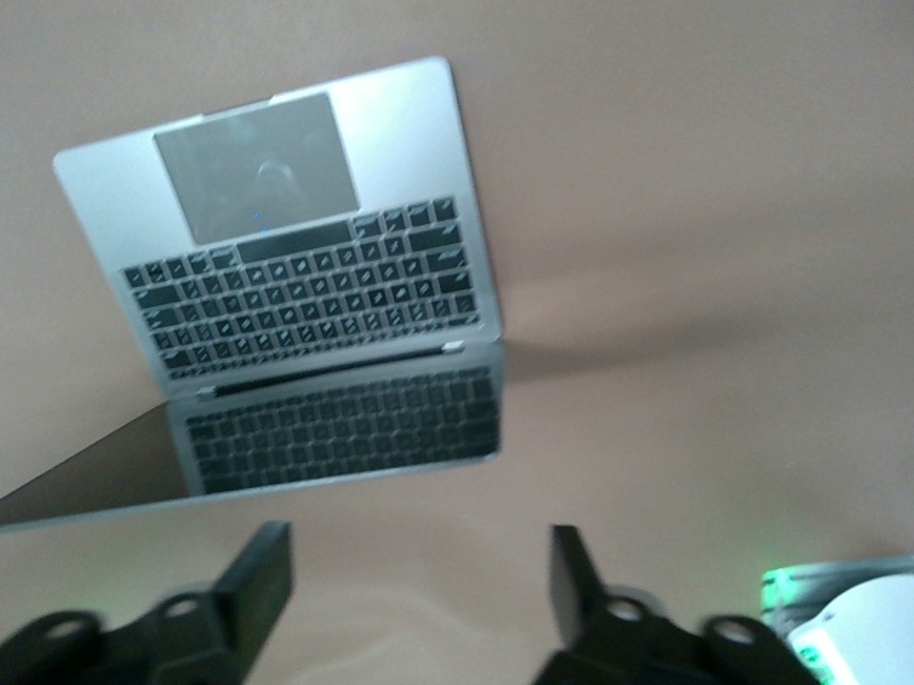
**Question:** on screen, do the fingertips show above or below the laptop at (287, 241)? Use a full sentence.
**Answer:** In the camera image, the fingertips are below the laptop at (287, 241).

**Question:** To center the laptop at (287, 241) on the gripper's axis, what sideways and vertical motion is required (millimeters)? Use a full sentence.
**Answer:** Move the gripper 120 mm to the left and 108 mm up.

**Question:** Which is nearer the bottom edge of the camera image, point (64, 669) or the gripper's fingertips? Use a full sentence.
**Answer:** Point (64, 669) is nearer the bottom of the camera image than the gripper's fingertips.

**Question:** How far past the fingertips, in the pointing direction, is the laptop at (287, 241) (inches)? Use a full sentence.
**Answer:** For the fingertips to be even with the laptop at (287, 241), the arm must advance 10.9 in.

